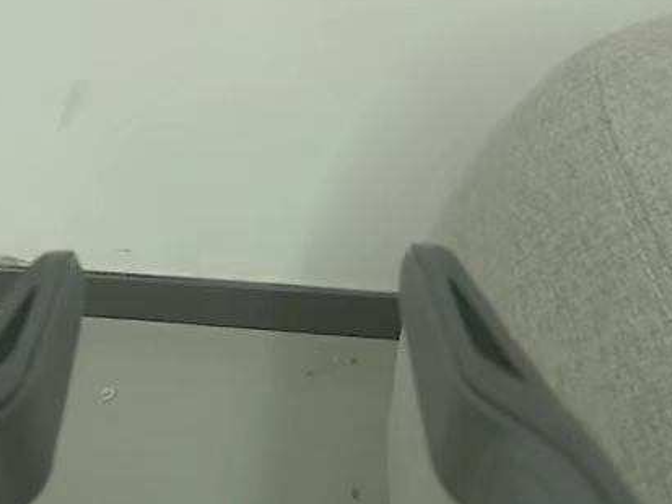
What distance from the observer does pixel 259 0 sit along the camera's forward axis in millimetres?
402

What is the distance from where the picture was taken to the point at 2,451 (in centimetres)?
7.8

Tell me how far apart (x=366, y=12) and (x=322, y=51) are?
0.101 ft

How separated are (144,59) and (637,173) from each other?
0.29m

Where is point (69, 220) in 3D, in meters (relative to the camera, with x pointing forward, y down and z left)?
(0.512, -0.021, 0.173)

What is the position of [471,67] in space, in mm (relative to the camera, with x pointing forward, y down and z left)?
(430, -94, -68)

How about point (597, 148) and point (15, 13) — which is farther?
point (15, 13)

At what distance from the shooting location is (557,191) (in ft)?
0.77

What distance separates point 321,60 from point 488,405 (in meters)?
0.37

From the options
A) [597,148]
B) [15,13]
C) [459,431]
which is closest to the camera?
[459,431]

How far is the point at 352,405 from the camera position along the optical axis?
54.8 cm

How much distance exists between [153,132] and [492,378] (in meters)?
0.41

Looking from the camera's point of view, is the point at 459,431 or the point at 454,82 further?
the point at 454,82

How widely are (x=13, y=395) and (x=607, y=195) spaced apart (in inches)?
6.84

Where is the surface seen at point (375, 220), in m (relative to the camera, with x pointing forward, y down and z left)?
(0.509, -0.019, -0.024)

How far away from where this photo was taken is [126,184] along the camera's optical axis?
490 mm

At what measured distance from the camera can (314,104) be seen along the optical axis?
1.464 feet

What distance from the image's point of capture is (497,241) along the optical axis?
0.25 m

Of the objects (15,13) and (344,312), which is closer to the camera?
(15,13)

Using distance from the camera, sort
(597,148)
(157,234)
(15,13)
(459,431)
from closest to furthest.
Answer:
(459,431)
(597,148)
(15,13)
(157,234)

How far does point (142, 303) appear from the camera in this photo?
1.851ft

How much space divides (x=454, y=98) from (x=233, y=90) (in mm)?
118

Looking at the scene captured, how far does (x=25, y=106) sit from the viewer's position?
1.468ft
